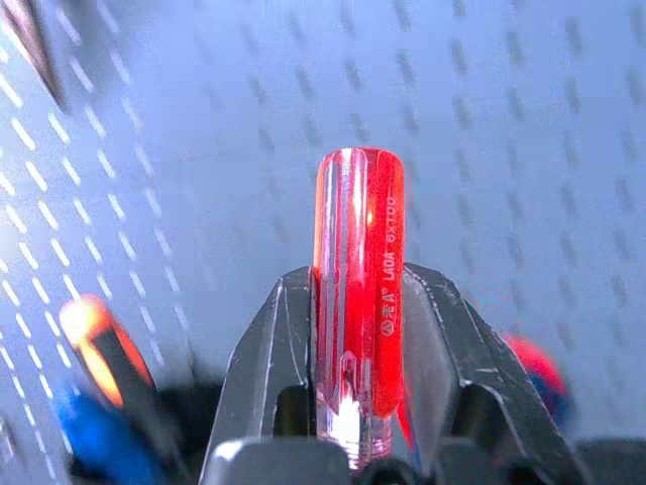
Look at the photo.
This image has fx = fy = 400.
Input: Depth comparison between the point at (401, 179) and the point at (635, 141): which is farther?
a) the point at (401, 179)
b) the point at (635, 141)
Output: b)
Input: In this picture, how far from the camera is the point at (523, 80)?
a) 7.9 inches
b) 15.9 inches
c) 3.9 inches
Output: a)
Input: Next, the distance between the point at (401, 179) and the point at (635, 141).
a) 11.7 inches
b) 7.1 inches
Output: b)
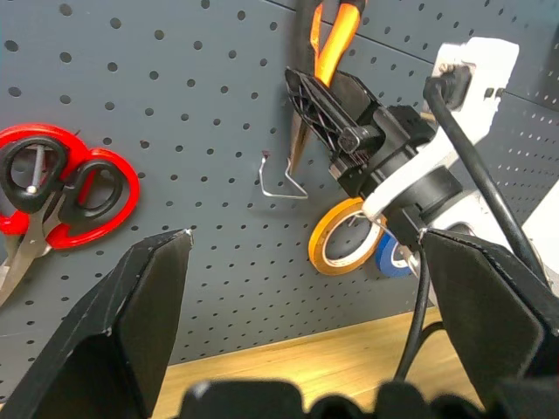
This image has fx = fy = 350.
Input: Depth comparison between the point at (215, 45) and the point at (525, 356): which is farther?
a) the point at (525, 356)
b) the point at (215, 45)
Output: b)
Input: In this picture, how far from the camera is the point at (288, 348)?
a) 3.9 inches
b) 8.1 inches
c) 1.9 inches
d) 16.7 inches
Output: d)
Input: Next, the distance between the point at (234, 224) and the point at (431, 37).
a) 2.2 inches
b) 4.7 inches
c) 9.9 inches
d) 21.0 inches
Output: c)
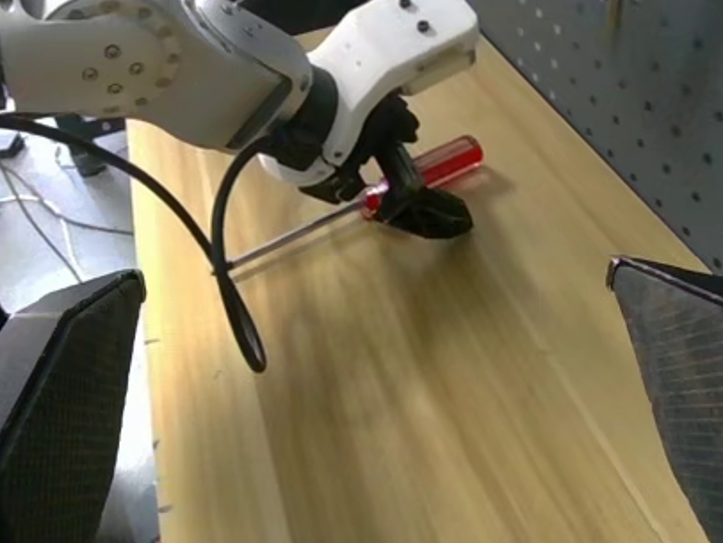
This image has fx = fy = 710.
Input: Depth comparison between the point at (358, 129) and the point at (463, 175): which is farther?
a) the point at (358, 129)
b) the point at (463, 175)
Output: b)
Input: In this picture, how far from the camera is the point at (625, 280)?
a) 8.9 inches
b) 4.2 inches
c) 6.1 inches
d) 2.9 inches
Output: b)
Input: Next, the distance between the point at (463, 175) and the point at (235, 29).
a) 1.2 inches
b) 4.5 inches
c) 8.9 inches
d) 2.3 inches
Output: c)
